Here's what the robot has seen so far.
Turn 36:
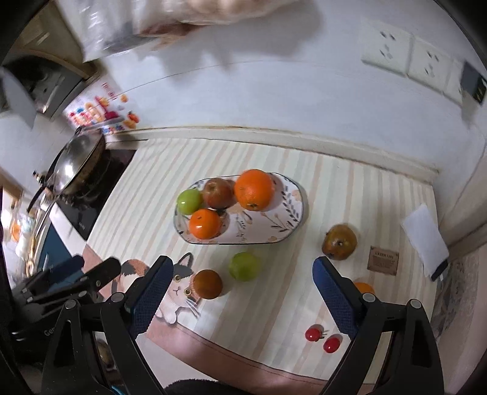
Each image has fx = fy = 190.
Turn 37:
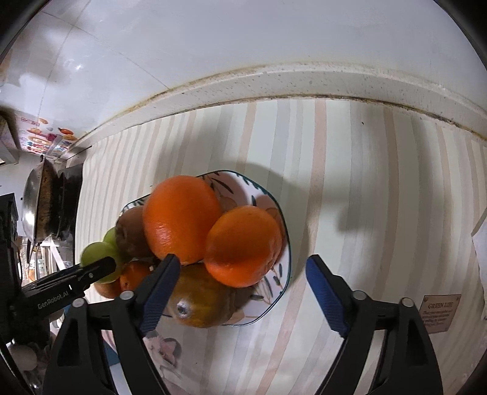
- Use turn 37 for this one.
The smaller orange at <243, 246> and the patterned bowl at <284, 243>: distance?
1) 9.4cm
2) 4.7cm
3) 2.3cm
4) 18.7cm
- 2
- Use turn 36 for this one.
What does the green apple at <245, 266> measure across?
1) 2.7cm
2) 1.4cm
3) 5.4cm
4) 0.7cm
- 3
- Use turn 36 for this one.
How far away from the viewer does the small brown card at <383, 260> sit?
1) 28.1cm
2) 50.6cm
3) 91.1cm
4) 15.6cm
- 1
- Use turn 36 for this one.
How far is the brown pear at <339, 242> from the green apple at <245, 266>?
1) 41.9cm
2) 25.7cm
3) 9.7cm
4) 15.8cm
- 4
